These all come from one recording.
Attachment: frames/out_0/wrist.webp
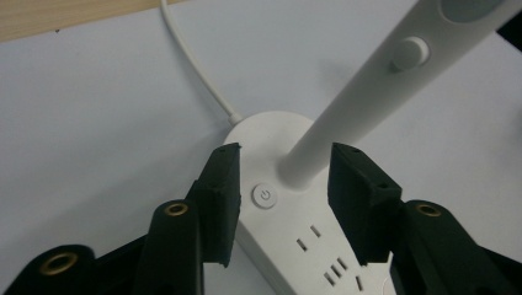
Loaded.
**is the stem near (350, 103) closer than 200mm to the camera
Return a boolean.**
True

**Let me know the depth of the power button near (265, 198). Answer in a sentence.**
Looking through the camera, the power button near (265, 198) is about 162mm away.

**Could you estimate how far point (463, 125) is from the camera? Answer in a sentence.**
The depth of point (463, 125) is 311mm.

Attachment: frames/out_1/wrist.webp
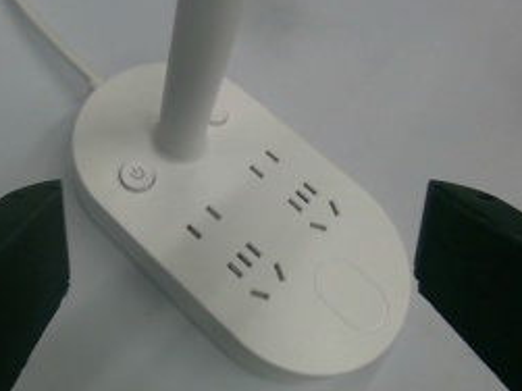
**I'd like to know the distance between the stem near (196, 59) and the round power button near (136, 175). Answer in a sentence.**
The stem near (196, 59) and the round power button near (136, 175) sit about 68mm from each other.

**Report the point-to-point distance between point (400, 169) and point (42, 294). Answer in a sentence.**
A straight line from point (400, 169) to point (42, 294) would be 237mm long.

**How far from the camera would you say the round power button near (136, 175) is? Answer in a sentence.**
The z-distance from the camera to the round power button near (136, 175) is 196mm.

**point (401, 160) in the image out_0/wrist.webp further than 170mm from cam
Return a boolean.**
True

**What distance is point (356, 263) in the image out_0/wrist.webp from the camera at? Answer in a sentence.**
The estimated depth of point (356, 263) in the image out_0/wrist.webp from the camera is 161mm.

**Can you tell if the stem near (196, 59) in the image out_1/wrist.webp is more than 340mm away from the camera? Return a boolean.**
False

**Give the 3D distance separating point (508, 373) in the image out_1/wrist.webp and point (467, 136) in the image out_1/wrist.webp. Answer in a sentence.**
Taking depth into account, point (508, 373) in the image out_1/wrist.webp and point (467, 136) in the image out_1/wrist.webp are 252mm apart.

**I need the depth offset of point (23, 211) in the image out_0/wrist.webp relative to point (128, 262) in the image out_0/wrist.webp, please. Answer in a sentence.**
The depth of point (23, 211) in the image out_0/wrist.webp exceeds that of point (128, 262) in the image out_0/wrist.webp by 85mm.

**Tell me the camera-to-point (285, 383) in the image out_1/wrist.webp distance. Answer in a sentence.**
The camera sees point (285, 383) in the image out_1/wrist.webp at a depth of 203mm.

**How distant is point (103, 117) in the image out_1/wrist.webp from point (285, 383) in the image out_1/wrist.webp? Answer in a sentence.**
The 3D distance between point (285, 383) in the image out_1/wrist.webp and point (103, 117) in the image out_1/wrist.webp comes to 147mm.

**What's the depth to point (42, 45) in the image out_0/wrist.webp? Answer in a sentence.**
Along the camera's viewing axis, point (42, 45) in the image out_0/wrist.webp is 200mm out.

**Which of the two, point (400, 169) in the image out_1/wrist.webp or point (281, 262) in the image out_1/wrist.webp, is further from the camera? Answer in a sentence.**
Looking at point (400, 169) in the image out_1/wrist.webp and point (281, 262) in the image out_1/wrist.webp, the one further back is point (400, 169) in the image out_1/wrist.webp.

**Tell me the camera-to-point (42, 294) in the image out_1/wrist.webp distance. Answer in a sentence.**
Relative to the camera, point (42, 294) in the image out_1/wrist.webp sits at a depth of 81mm.

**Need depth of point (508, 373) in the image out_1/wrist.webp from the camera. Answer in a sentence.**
The distance between the lens and point (508, 373) in the image out_1/wrist.webp is 84mm.

